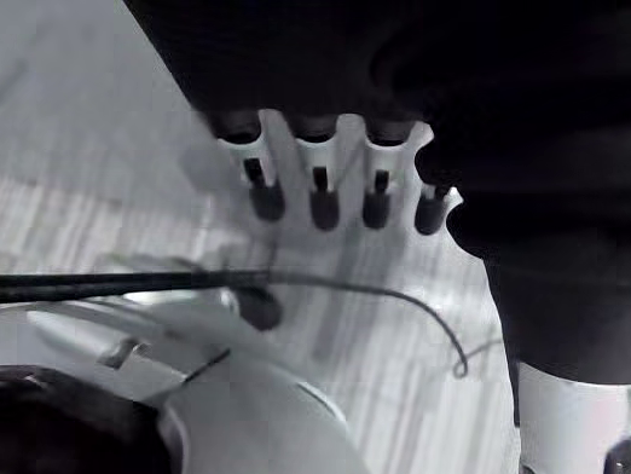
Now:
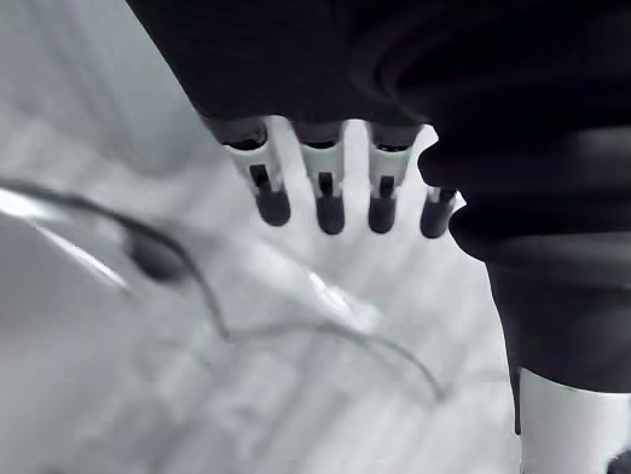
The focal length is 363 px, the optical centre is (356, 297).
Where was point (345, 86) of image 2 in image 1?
on the gripper
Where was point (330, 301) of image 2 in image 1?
[469, 306]
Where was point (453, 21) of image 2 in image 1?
on the gripper
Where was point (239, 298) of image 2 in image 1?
[395, 330]
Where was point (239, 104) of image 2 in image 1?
on the gripper
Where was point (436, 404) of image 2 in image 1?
hidden
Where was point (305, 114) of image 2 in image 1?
on the gripper
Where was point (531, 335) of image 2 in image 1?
on the gripper
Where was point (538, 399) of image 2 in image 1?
on the gripper
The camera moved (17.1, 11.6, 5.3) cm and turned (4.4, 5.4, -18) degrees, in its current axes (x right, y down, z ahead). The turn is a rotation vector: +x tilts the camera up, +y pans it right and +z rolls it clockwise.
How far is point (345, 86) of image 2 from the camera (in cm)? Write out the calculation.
Match in image 1: it moves with the camera, so can't triangulate
Estimated depth ≈ 6.7 cm
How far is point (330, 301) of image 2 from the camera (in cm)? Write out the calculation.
Match in image 1: (469, 306)
Lens distortion: small
With the camera's turn undone = (469, 306) rotated by (-4.4, -5.4, 18) degrees = (421, 362)
Shift in x = 421 - 330 = 91 px
Pixels from centre = 421 - 356 = 65 px
Depth = (focal length × move right - pixels from centre × move ahead) / shift = (363 × 17.1 - 65 × 5.3) / 91 = (6207.3 - 344.5) / 91 = 5862.8 / 91 = 64.4 cm
